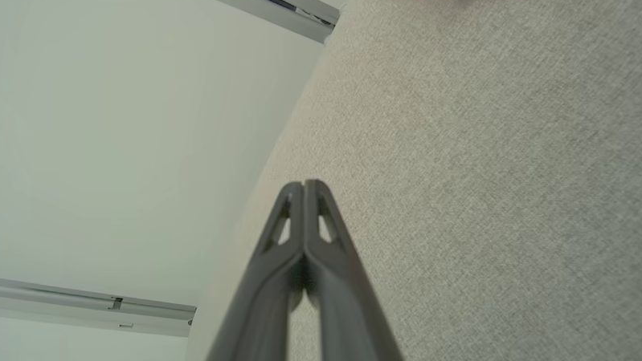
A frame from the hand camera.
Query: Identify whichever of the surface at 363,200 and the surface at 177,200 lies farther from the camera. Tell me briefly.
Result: Looks like the surface at 177,200.
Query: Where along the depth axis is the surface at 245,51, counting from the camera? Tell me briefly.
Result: Estimated at 816 millimetres.
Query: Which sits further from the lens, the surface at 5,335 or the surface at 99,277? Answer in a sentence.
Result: The surface at 99,277 is further away.
